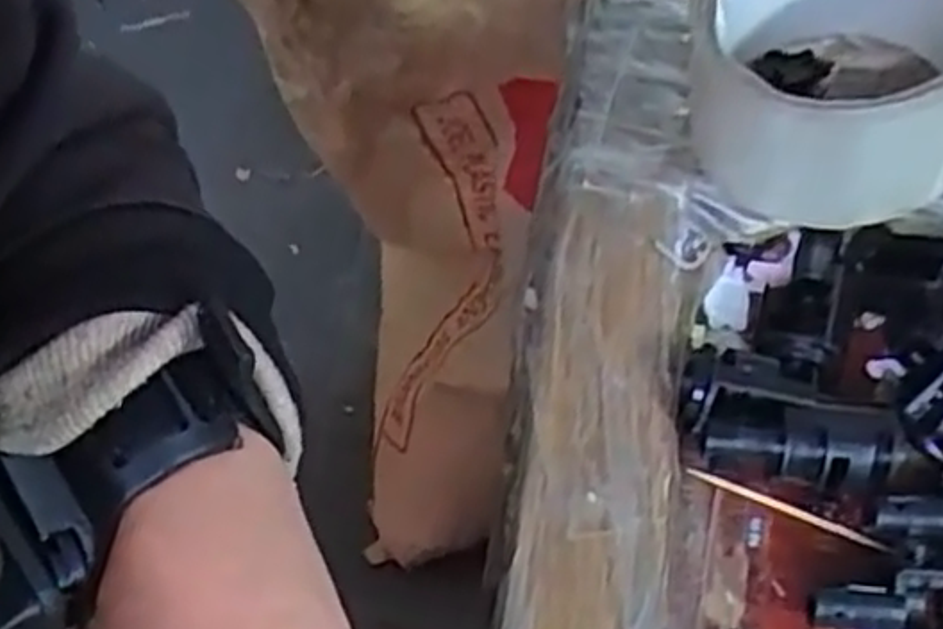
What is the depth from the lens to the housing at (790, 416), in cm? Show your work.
Edge pixels: (678, 421), (916, 455)
True size across the view ≈ 6.9 cm
Apparent size = √((916 − 678)² + (455 − 421)²) = 240 px
Focal length ≈ 1100 px
Depth = focal length × true size / apparent size = 1100 × 6.9 / 240 = 31.6 cm
